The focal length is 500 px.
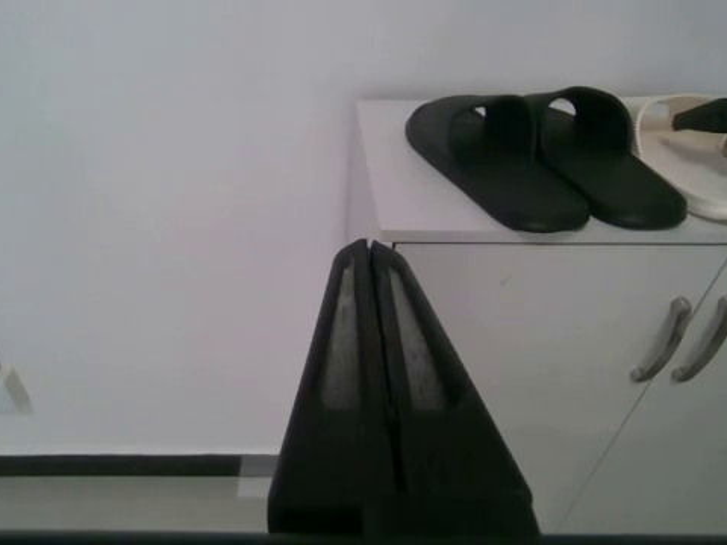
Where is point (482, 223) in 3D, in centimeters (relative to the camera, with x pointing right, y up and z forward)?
(8.6, 3.6, 36.8)

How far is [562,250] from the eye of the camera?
382mm

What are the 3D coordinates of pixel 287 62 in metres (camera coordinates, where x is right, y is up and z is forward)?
(-0.092, 0.249, 0.582)

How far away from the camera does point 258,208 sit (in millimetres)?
682

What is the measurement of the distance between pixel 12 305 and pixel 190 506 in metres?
0.535

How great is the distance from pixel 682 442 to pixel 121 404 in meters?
0.876

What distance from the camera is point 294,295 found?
776mm

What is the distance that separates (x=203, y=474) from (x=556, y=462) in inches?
29.36

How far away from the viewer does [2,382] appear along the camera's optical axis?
0.797 metres

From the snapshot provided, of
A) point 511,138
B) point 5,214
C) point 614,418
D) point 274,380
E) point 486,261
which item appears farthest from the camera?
point 274,380

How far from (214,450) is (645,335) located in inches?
33.20

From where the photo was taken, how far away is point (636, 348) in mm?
468

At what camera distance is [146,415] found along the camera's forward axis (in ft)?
3.007

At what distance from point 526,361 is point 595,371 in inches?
3.08

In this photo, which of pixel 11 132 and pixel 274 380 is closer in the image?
pixel 11 132

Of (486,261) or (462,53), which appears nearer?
(486,261)

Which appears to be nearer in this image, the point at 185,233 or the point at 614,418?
the point at 614,418

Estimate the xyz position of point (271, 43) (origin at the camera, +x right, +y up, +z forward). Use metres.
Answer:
(-0.107, 0.267, 0.567)

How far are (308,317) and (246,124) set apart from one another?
30.6 cm

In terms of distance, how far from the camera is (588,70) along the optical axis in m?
0.631

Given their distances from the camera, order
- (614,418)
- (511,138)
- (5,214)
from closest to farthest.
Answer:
(511,138) → (614,418) → (5,214)

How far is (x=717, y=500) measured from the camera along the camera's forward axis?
2.239 feet

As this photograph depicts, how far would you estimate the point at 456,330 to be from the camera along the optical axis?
42.0cm
